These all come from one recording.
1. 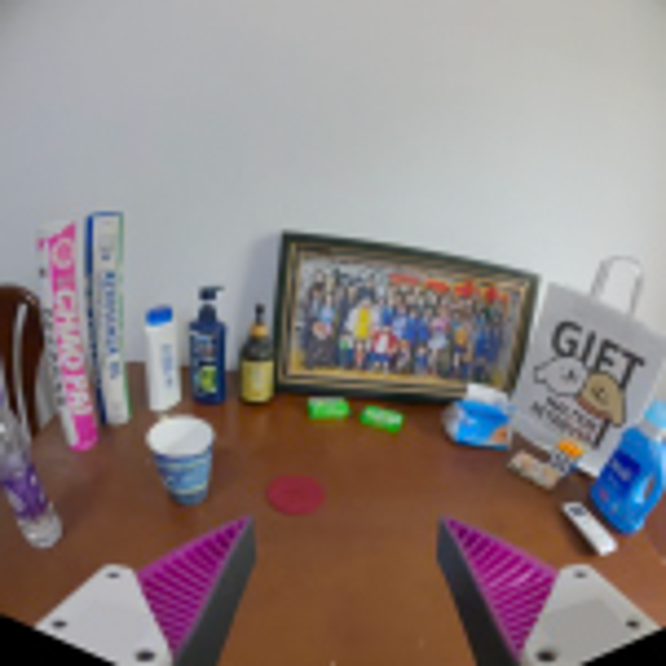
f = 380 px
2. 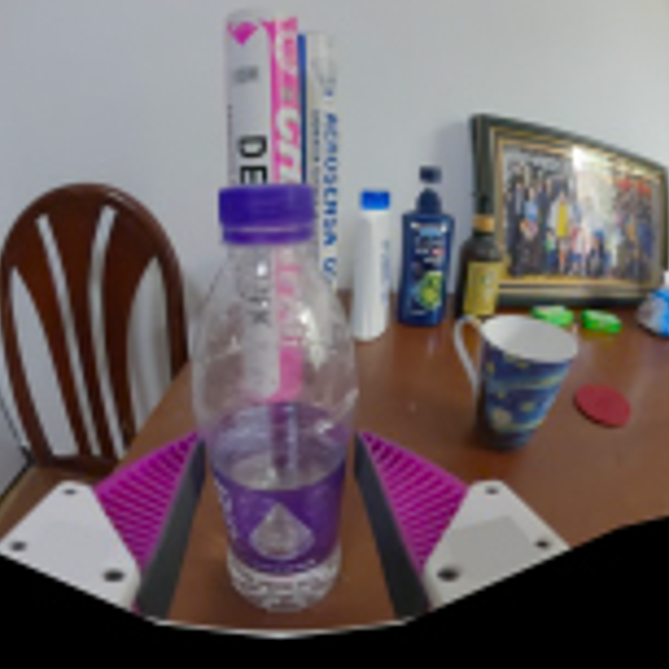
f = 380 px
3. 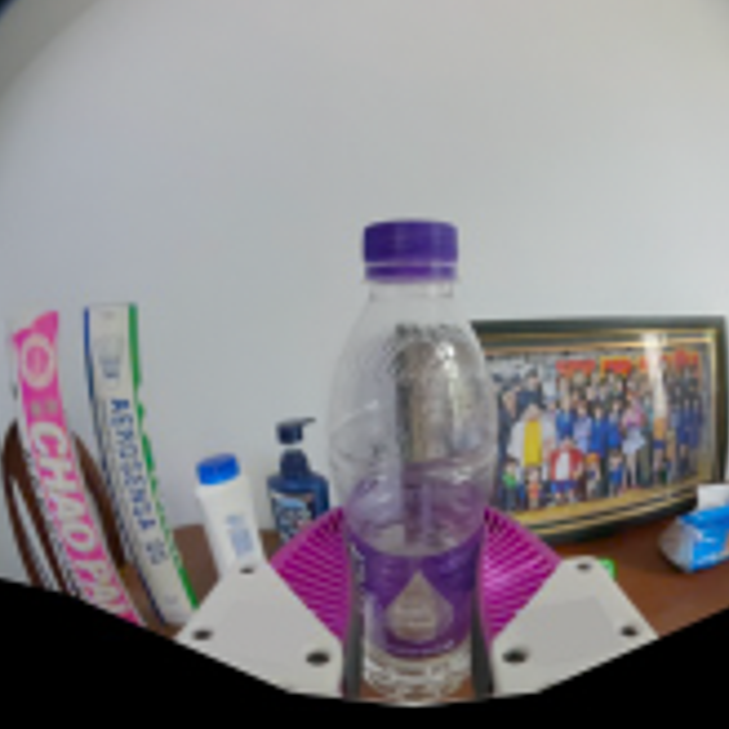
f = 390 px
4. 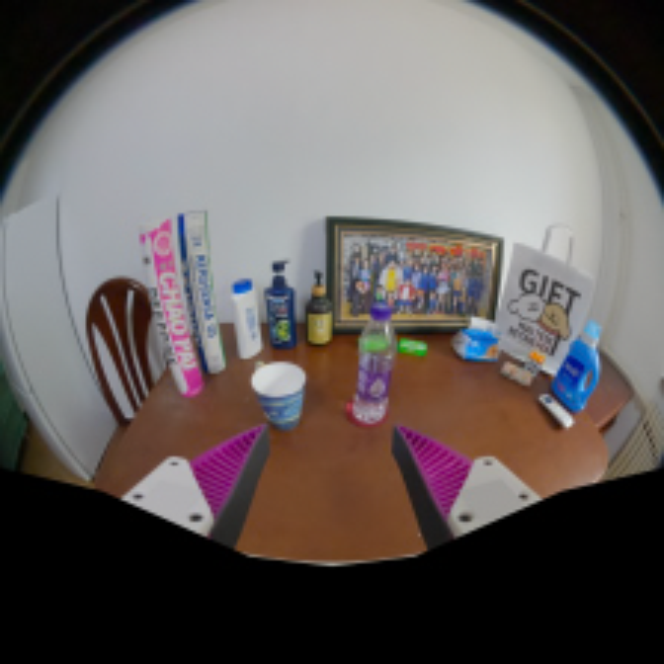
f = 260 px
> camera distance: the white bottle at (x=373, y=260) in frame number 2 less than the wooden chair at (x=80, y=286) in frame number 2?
Yep
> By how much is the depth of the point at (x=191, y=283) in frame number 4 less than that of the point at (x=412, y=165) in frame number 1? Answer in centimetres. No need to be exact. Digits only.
32
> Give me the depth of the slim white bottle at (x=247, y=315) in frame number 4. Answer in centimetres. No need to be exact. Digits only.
61
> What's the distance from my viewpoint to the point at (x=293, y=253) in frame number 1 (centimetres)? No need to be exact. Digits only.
79
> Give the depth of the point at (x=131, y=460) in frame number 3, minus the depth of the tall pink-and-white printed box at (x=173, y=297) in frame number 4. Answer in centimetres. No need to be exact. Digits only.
-8
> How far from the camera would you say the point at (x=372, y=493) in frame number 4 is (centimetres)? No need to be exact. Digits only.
34
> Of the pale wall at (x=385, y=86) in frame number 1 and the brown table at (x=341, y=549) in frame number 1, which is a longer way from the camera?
pale wall
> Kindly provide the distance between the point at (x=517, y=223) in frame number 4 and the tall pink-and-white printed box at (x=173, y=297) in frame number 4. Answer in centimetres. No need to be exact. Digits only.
113
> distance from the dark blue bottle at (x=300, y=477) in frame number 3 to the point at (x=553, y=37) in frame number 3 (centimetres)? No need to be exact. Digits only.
92
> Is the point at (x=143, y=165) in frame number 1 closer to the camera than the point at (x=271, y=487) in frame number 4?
Nope
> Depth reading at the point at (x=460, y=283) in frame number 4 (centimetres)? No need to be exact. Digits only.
77
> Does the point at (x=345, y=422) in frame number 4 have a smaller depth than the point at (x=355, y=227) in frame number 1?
Yep
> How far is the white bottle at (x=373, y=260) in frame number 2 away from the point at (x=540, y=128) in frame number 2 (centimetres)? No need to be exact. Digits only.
45
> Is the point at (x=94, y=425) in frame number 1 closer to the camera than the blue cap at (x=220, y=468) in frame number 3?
Nope
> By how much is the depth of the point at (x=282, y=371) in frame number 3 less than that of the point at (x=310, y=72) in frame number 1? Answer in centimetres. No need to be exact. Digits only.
11
